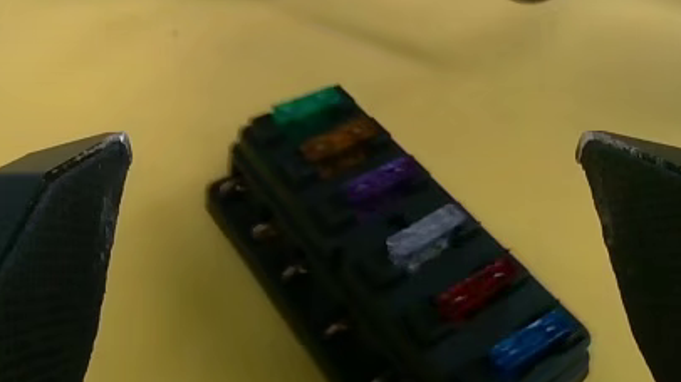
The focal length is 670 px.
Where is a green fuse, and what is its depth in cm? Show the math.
Pixel: (306, 108)
Endpoints: (273, 118), (341, 95)
Apparent size = √((341 − 273)² + (118 − 95)²) = 72 px
Real size ≈ 2.0 cm
Depth = focal length × real size ÷ apparent size = 670 × 2.0 ÷ 72 = 18.6 cm
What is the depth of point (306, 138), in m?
0.174
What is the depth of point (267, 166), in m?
0.171
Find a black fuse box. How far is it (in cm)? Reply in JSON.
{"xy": [455, 359], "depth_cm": 13.6}
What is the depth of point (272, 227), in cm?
17.6
